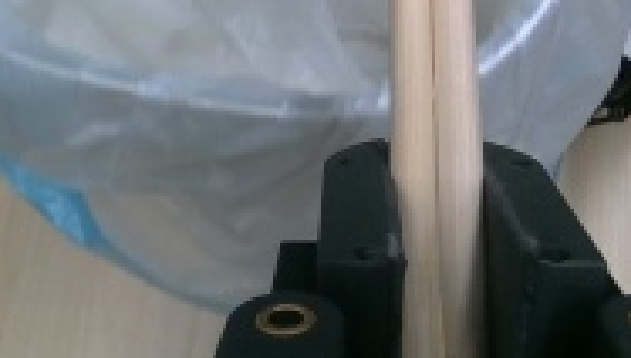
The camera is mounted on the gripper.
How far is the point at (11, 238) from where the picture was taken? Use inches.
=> 18 in.
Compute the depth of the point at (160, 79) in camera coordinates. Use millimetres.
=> 191 mm.
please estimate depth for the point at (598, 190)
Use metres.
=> 0.40 m.
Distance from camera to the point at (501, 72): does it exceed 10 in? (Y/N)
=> N.
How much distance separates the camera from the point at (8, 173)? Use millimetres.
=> 257 mm.
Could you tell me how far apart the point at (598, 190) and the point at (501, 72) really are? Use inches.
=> 10 in.
